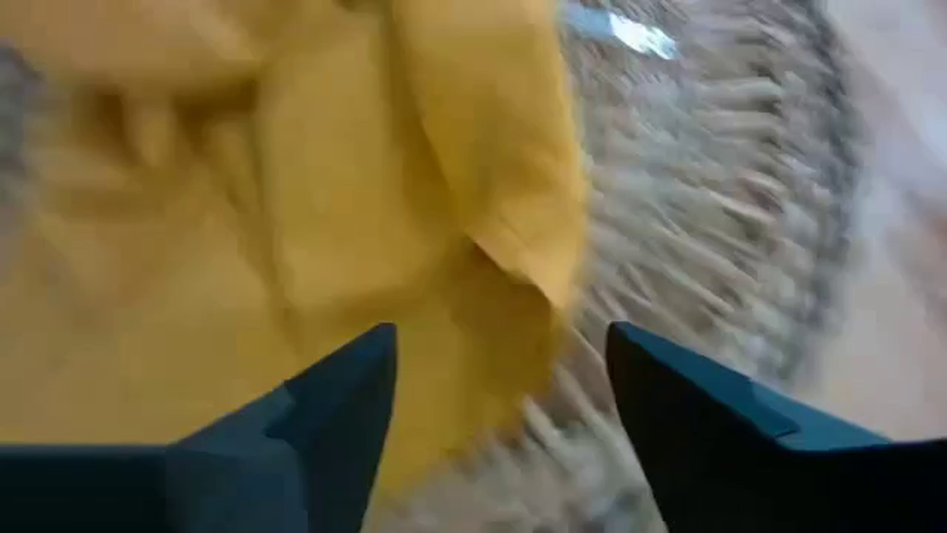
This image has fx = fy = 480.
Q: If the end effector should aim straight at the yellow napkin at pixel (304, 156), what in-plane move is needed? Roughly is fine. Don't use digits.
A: three inches to the left; one inch up
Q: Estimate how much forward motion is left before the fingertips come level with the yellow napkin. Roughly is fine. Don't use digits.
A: four inches
